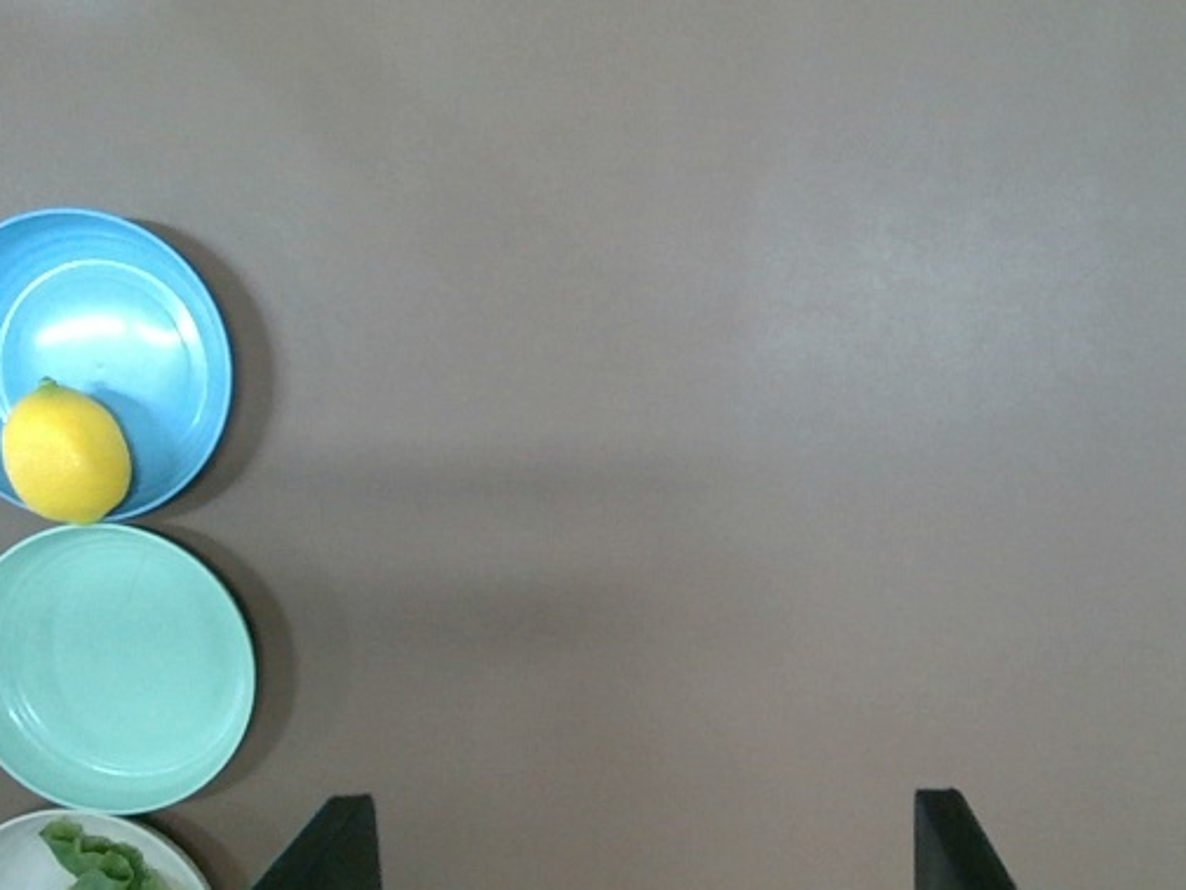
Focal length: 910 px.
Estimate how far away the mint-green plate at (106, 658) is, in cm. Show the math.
Real span ≈ 19.5 cm
Edge pixels: (105, 524), (105, 811)
Apparent span = 811 - 524 = 287 px
Distance from the camera = focal length · real span / apparent span = 910 · 19.5 / 287 = 61.8 cm
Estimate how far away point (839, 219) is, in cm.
57.3
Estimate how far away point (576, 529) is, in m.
0.600
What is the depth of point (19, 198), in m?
0.584
